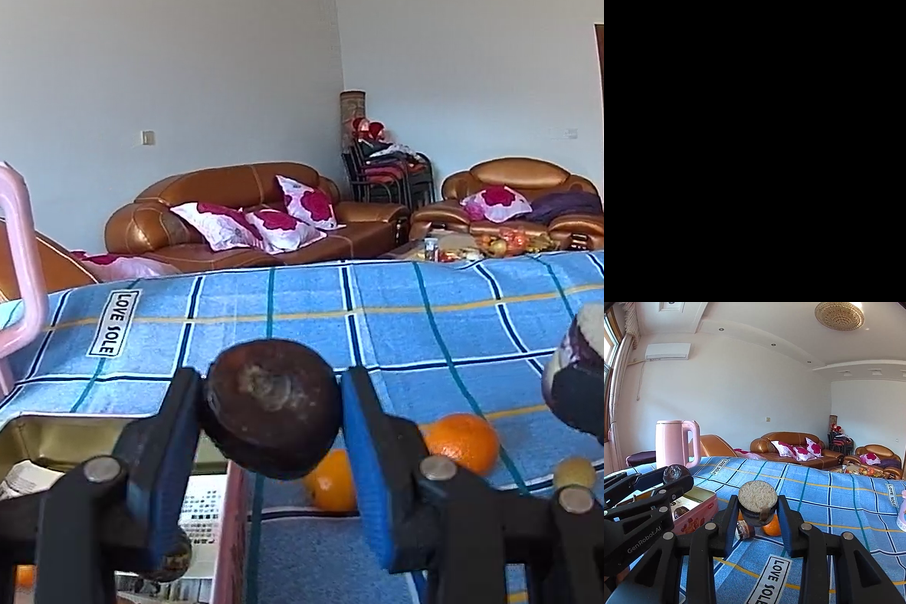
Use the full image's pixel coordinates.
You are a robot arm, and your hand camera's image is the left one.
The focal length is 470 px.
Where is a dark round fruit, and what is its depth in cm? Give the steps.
Location: (273, 409)
Edges: (202, 383), (339, 429)
Span in the image = √((339 - 202)² + (429 - 383)²) = 145 px
Real span ≈ 3.5 cm
Depth = focal length · real span / span in the image = 470 · 3.5 / 145 = 11.3 cm
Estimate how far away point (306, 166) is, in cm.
386.4
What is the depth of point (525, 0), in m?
3.335
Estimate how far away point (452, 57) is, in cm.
387.5
